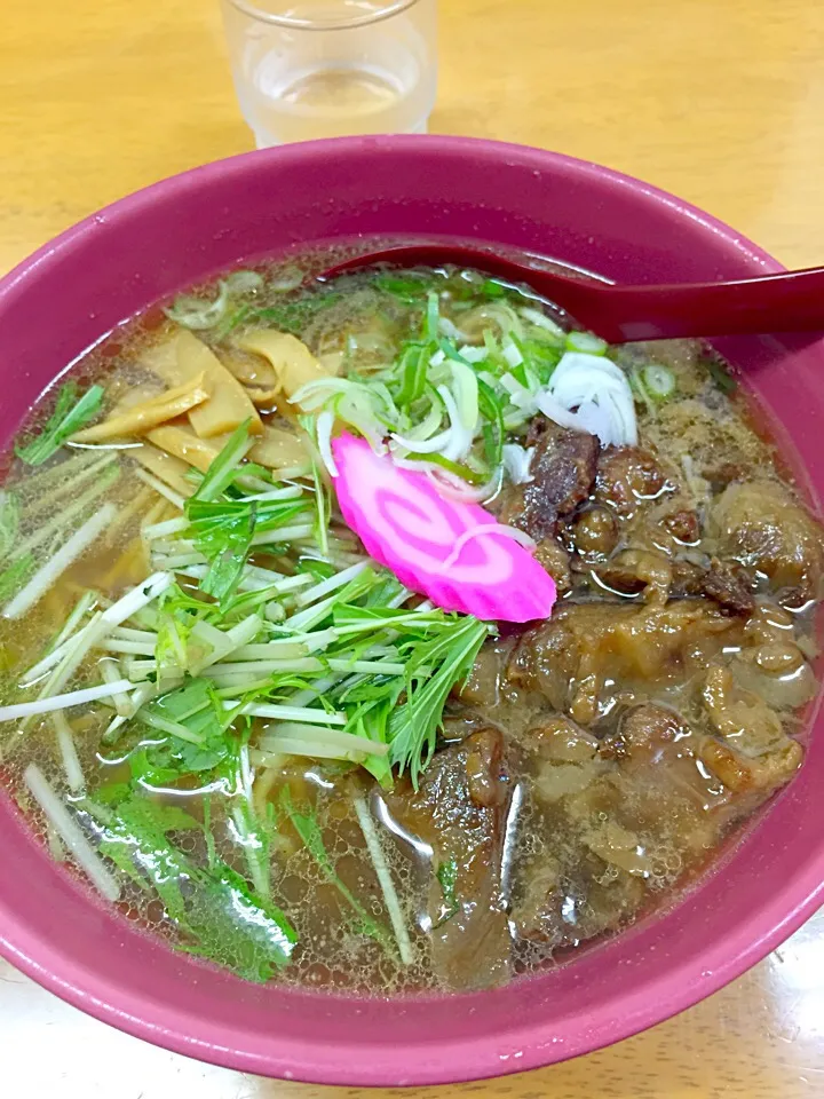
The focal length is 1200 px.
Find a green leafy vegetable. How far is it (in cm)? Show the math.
Position in the image: (199, 892)
Edges: (112, 812), (282, 967)
Apparent size = √((282 - 112)² + (967 - 812)²) = 230 px
Real size ≈ 5.0 cm
Distance = focal length · real size / apparent size = 1200 · 5.0 / 230 = 26.1 cm
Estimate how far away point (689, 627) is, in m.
0.269
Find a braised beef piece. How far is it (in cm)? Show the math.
Position in the image: (464, 853)
Edges: (457, 743), (470, 986)
Apparent size = √((470 - 457)² + (986 - 743)²) = 243 px
Real size ≈ 5.2 cm
Distance = focal length · real size / apparent size = 1200 · 5.2 / 243 = 25.7 cm
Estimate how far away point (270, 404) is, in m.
0.311
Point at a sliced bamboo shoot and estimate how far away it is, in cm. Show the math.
Position in the image: (148, 413)
Edges: (72, 441), (207, 388)
Apparent size = √((207 - 72)² + (441 - 388)²) = 145 px
Real size ≈ 3.7 cm
Distance = focal length · real size / apparent size = 1200 · 3.7 / 145 = 30.6 cm
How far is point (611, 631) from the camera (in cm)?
26.8
